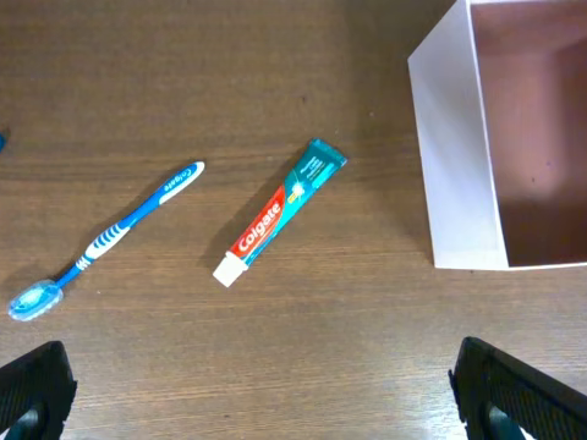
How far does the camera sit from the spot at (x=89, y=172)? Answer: 0.317 m
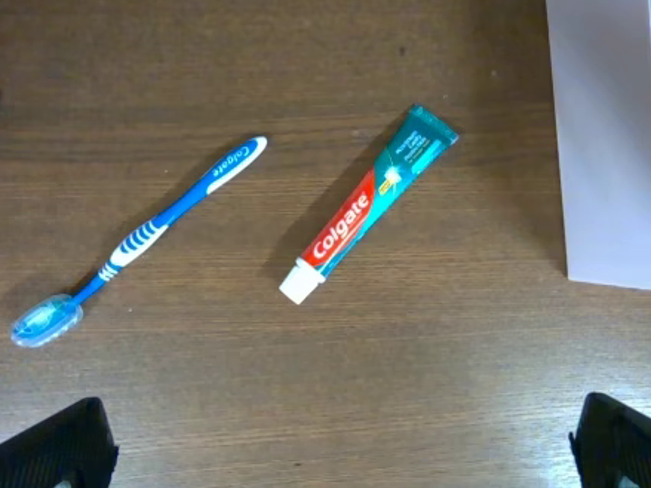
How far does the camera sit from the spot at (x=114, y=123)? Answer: 0.303 m
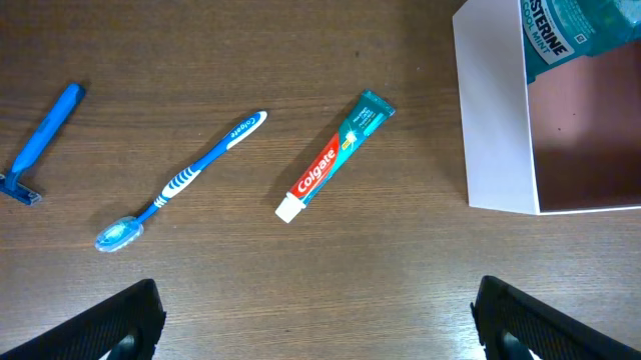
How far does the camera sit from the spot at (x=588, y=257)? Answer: 0.327 m
